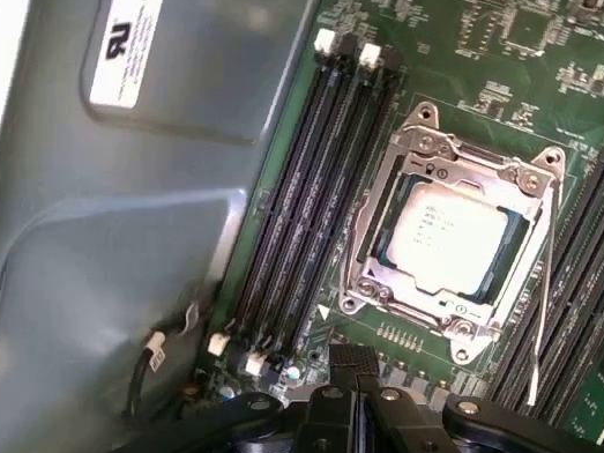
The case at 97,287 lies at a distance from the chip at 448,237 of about 0.136 m.
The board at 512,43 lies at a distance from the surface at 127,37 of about 0.153 m.
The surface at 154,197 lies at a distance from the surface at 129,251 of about 0.020 m.
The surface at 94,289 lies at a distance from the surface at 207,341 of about 0.105 m.
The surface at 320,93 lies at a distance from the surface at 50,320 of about 0.139 m.
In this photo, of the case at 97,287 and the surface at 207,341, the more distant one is the surface at 207,341.
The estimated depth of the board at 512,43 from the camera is 0.185 m.
